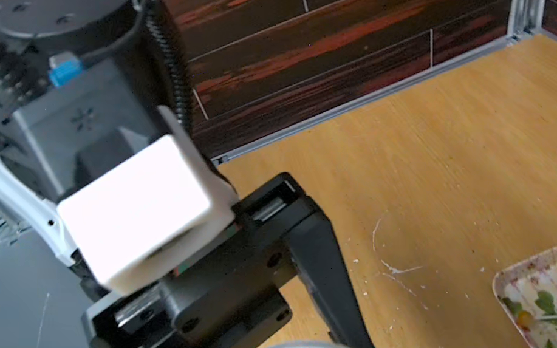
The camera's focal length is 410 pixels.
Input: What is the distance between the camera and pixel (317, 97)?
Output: 79.2 cm or so.
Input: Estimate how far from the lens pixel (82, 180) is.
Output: Roughly 9.5 cm from the viewpoint.
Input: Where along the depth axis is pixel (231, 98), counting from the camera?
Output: Approximately 75.1 cm.
